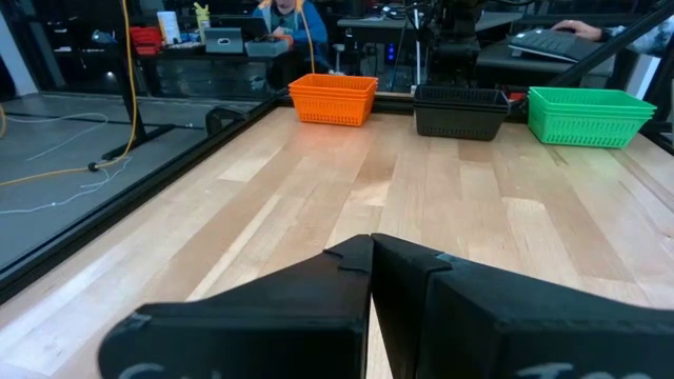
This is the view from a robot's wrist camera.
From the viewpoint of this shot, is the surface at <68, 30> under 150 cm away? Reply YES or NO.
NO.
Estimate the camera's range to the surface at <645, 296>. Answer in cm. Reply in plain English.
About 29.1 cm from the camera.
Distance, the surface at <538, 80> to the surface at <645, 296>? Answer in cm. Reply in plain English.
~84.2 cm
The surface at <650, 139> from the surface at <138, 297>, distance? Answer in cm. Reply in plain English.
The distance is about 83.4 cm.
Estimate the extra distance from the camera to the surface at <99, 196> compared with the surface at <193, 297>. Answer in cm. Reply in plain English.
Looks like 173.9 cm.
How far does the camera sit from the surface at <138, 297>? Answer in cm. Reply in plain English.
Estimated at 29.5 cm.
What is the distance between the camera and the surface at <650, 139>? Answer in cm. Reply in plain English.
Roughly 61.8 cm.
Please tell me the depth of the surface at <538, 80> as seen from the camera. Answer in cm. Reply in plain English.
It's roughly 96.2 cm from the lens.
